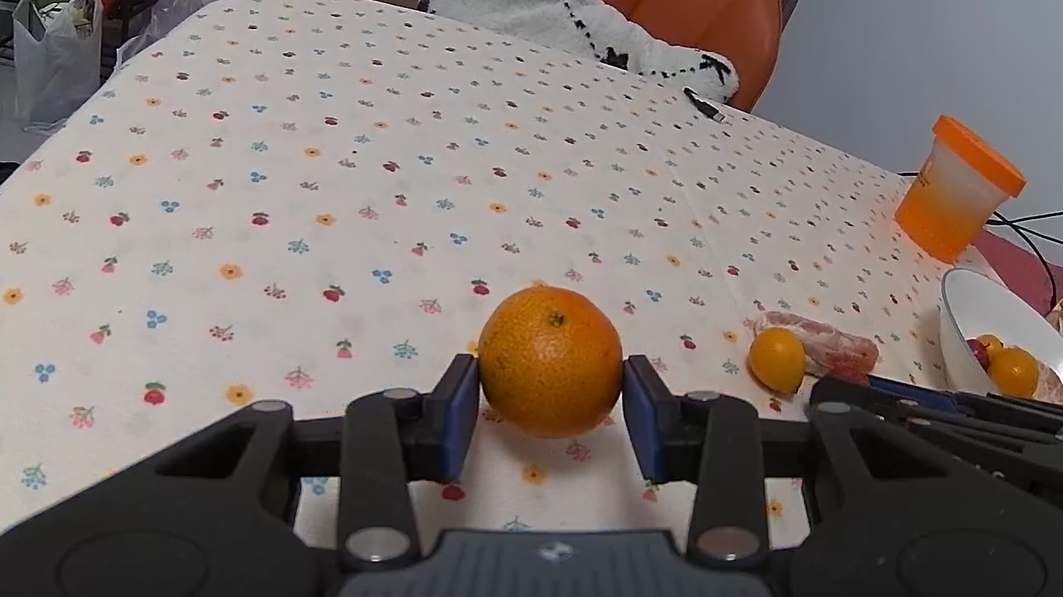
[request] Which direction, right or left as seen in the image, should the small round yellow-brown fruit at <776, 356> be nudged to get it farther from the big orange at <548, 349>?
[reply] Right
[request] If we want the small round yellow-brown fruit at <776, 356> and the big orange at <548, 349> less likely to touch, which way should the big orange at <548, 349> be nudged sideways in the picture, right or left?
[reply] Left
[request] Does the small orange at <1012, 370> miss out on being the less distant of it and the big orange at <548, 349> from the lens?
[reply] Yes
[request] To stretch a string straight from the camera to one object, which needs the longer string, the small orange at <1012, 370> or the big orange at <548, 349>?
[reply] The small orange
